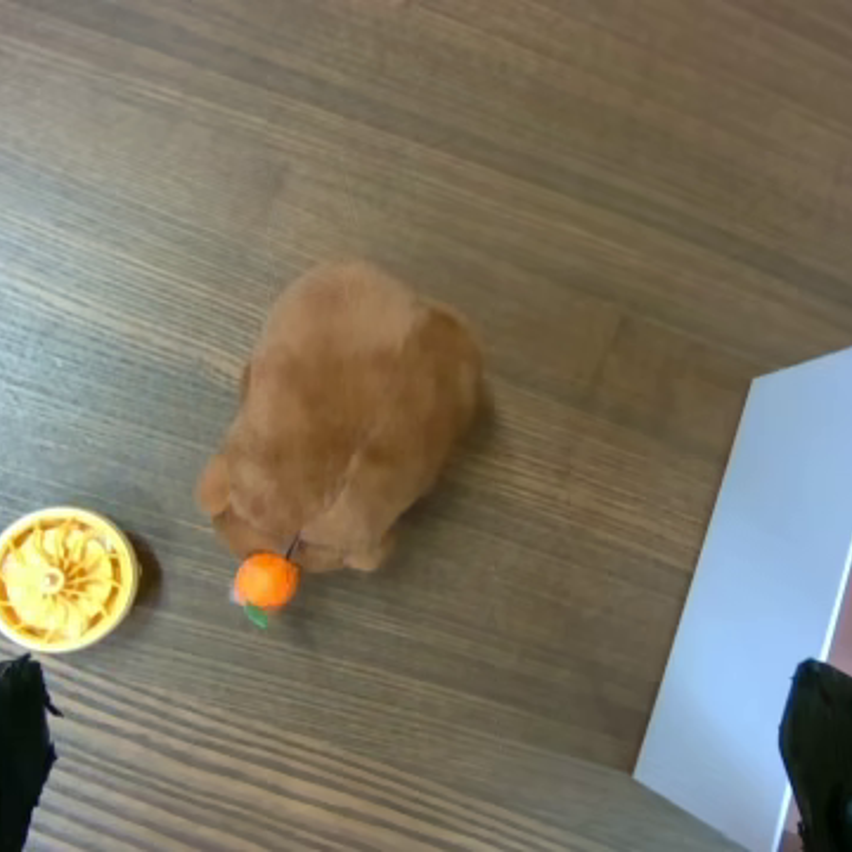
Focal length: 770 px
If paper is unrolled rightward across the image from beyond both, which of the brown plush bear or the yellow ribbed toy vanishes under it first? Answer: The yellow ribbed toy
If the brown plush bear and the yellow ribbed toy traded places in a tray, with the yellow ribbed toy moving to where the brown plush bear is, which way in the image would the yellow ribbed toy move, right or left? Answer: Right
Scanning the photo from top to bottom, do you reach the yellow ribbed toy before the brown plush bear? Answer: No
